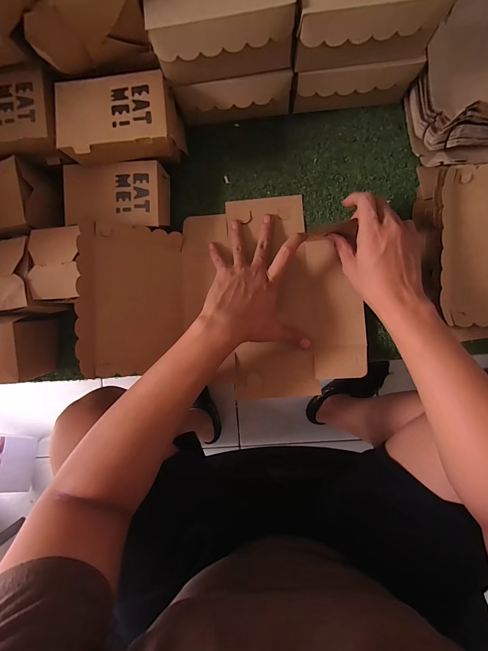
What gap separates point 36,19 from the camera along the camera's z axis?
0.326m

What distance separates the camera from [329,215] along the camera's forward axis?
1.527 ft

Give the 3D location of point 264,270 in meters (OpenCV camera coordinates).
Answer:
(0.028, -0.075, 0.412)

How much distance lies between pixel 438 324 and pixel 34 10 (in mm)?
558

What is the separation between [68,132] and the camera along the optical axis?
1.258 ft

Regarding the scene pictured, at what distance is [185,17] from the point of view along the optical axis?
1.070ft

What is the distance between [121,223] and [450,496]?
1.822 ft

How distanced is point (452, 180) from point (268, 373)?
360 millimetres

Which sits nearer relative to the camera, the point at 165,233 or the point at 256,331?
the point at 256,331

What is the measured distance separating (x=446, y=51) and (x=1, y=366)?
744 mm

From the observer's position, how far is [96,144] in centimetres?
38.1

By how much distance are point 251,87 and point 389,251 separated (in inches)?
11.50

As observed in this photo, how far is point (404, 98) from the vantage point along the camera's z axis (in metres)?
0.455

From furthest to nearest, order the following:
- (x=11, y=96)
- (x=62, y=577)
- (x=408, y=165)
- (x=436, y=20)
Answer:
(x=408, y=165)
(x=11, y=96)
(x=436, y=20)
(x=62, y=577)

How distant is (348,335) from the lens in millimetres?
433

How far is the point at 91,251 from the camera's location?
0.401 meters

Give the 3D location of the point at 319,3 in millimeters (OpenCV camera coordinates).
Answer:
(81, -343, 320)

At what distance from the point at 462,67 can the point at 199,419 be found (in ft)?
2.697

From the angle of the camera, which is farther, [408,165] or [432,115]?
[408,165]

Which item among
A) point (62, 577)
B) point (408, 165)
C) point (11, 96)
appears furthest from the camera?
point (408, 165)

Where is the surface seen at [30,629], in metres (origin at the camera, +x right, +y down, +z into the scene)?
(-0.150, 0.213, 0.211)

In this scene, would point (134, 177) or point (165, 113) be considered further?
point (134, 177)

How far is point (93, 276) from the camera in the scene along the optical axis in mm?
403
